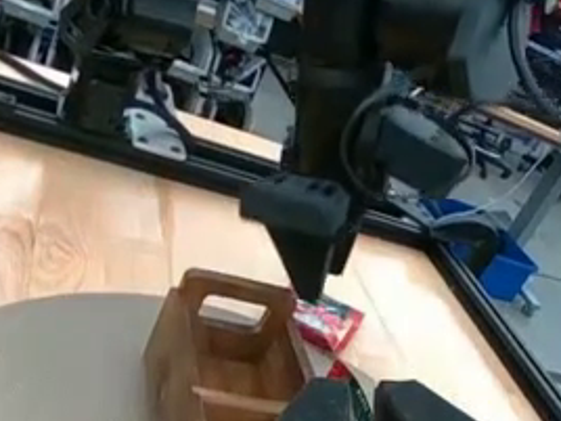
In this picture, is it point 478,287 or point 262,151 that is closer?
point 478,287

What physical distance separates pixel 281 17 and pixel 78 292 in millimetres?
1829

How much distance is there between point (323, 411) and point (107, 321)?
13.56 inches

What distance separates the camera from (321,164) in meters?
0.407

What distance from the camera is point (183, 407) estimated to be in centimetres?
31.7

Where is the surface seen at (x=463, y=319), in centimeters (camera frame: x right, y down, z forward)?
(17.0, 10.1, 61.8)

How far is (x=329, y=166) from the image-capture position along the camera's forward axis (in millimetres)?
406

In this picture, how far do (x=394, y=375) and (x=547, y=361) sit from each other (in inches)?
91.73

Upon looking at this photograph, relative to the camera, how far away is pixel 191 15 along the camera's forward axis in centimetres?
56.0

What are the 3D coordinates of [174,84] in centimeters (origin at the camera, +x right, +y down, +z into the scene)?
(-33.5, -39.5, 220.4)

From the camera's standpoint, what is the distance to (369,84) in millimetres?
397

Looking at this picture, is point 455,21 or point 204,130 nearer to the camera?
point 455,21

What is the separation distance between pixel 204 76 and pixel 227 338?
6.214ft

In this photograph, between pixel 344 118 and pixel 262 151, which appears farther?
pixel 262 151

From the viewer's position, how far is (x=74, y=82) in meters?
0.582

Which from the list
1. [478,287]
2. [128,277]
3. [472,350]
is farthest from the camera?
[478,287]

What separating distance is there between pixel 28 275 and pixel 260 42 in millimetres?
1836

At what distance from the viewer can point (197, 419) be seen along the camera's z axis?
29.8cm

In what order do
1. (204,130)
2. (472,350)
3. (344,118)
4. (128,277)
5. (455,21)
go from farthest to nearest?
(204,130) → (472,350) → (128,277) → (344,118) → (455,21)

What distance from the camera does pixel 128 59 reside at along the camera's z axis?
0.578m

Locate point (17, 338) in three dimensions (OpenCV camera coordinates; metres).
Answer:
(-0.143, 0.070, 0.365)

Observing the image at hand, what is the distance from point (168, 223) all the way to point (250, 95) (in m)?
1.776

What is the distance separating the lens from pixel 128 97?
0.593 meters
